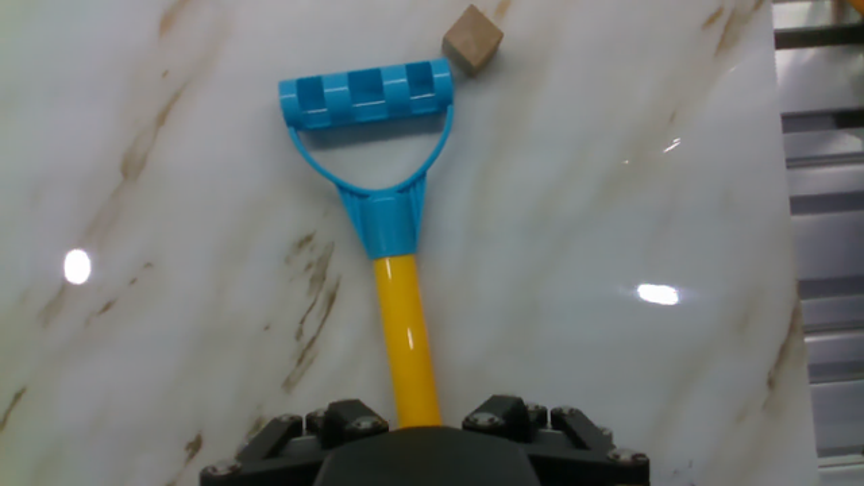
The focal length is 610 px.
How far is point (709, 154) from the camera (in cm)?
28.5
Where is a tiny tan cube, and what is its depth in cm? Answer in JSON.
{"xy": [473, 38], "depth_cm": 26.8}
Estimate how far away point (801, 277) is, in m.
0.29
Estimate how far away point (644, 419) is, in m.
0.28
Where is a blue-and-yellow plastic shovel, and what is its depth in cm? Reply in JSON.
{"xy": [397, 92], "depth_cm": 26.4}
